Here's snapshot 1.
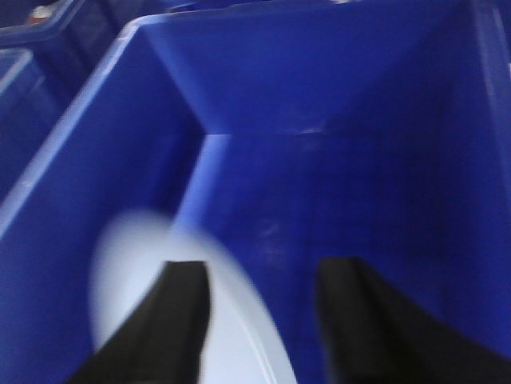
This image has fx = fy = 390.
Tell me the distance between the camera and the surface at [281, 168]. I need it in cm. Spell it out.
Forty-eight centimetres
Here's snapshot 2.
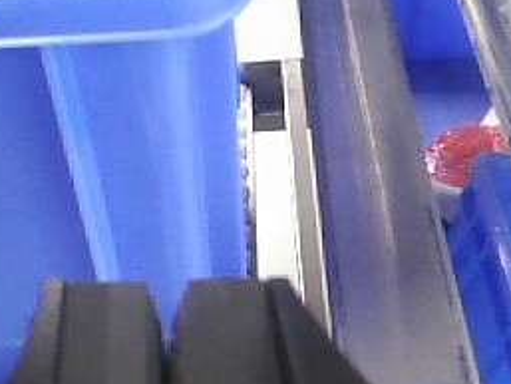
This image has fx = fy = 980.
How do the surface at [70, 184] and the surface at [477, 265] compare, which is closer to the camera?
The surface at [70, 184]
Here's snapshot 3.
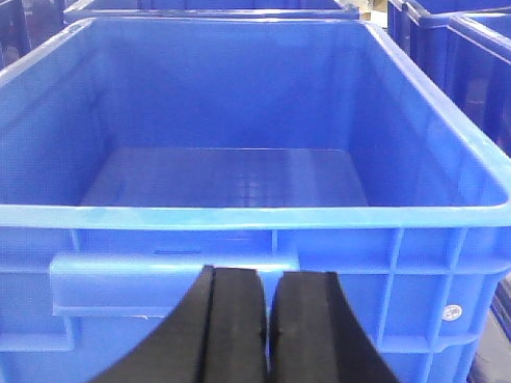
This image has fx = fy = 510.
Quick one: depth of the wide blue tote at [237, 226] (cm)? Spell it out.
Twenty-one centimetres
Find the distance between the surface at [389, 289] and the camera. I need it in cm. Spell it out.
Twenty-four centimetres
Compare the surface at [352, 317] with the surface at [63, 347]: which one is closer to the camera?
The surface at [352, 317]
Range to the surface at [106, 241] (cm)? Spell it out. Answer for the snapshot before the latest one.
Twenty-five centimetres
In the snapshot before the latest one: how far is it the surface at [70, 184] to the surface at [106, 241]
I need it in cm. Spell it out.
Two centimetres
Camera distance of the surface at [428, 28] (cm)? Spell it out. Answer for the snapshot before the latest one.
One hundred twenty-nine centimetres
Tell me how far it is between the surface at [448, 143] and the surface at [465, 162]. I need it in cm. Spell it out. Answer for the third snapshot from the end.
Eight centimetres
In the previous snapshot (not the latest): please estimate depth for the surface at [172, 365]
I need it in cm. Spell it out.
Ten centimetres
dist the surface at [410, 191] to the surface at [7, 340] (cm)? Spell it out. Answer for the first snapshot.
Thirty-nine centimetres
